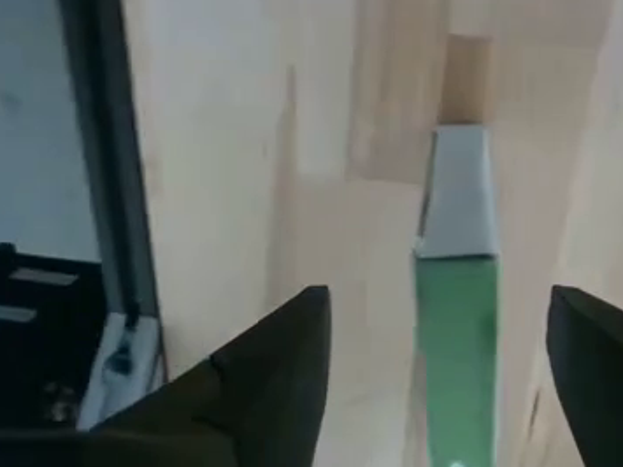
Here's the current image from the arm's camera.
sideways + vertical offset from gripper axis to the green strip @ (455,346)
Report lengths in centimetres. 0.2 cm right and 0.7 cm down, then it's aligned.
